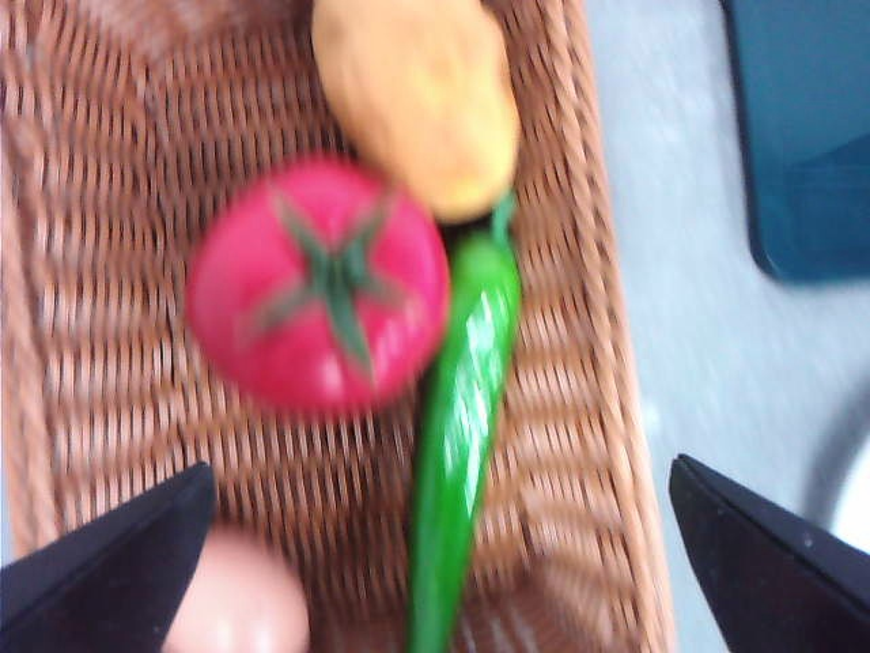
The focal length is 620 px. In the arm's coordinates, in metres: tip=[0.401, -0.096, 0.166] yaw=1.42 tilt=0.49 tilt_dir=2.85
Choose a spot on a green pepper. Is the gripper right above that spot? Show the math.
Green pepper: at (462, 408)
Spot straight below the gripper: (427, 443)
Offset right in the image ≈ 0.012 m
Offset up in the image ≈ 0.012 m
Image right, in the arm's axes = (cos(yaw), sin(yaw)) = (cos(1.42), sin(1.42)) = (0.150, 0.989)
Image up, in the arm's axes = (-sin(yaw), cos(yaw)) = (-0.989, 0.150)
Move = offset right × image right + offset up × image up = 0.012 × (0.150, 0.989) + 0.012 × (-0.989, 0.150) = (-0.010, 0.014) m
Target = tip + move = (0.401, -0.096) + (-0.010, 0.014) = (0.391, -0.082) m
Length of the move = √((-0.010)² + 0.014²) = 0.017 m
Lined up (within 0.02 m)? 0.017 < 0.02, so yes
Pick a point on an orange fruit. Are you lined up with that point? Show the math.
Orange fruit: at (415, 97)
Spot straight below the gripper: (427, 443)
Offset right in the image ≈ -0.005 m
Offset up in the image ≈ 0.112 m
Image right, in the arm's axes = (cos(yaw), sin(yaw)) = (cos(1.42), sin(1.42)) = (0.150, 0.989)
Image up, in the arm's axes = (-sin(yaw), cos(yaw)) = (-0.989, 0.150)
Move = offset right × image right + offset up × image up = -0.005 × (0.150, 0.989) + 0.112 × (-0.989, 0.150) = (-0.112, 0.012) m
Target = tip + move = (0.401, -0.096) + (-0.112, 0.012) = (0.289, -0.084) m
Length of the move = √((-0.112)² + 0.012²) = 0.113 m
Lined up (within 0.02 m)? 0.113 ≥ 0.02, so no
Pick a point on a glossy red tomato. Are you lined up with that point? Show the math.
Glossy red tomato: at (320, 282)
Spot straight below the gripper: (427, 443)
Offset right in the image ≈ -0.034 m
Offset up in the image ≈ 0.049 m
Image right, in the arm's axes = (cos(yaw), sin(yaw)) = (cos(1.42), sin(1.42)) = (0.150, 0.989)
Image up, in the arm's axes = (-sin(yaw), cos(yaw)) = (-0.989, 0.150)
Move = offset right × image right + offset up × image up = -0.034 × (0.150, 0.989) + 0.049 × (-0.989, 0.150) = (-0.054, -0.026) m
Target = tip + move = (0.401, -0.096) + (-0.054, -0.026) = (0.347, -0.122) m
Length of the move = √((-0.054)² + (-0.026)²) = 0.060 m
Lined up (within 0.02 m)? 0.060 ≥ 0.02, so no
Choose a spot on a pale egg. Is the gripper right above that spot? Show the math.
Pale egg: at (238, 599)
Spot straight below the gripper: (427, 443)
Offset right in the image ≈ -0.064 m
Offset up in the image ≈ -0.049 m
Image right, in the arm's axes = (cos(yaw), sin(yaw)) = (cos(1.42), sin(1.42)) = (0.150, 0.989)
Image up, in the arm's axes = (-sin(yaw), cos(yaw)) = (-0.989, 0.150)
Move = offset right × image right + offset up × image up = -0.064 × (0.150, 0.989) + (-0.049) × (-0.989, 0.150) = (0.039, -0.071) m
Target = tip + move = (0.401, -0.096) + (0.039, -0.071) = (0.440, -0.167) m
Length of the move = √(0.039² + (-0.071)²) = 0.081 m
Lined up (within 0.02 m)? 0.081 ≥ 0.02, so no
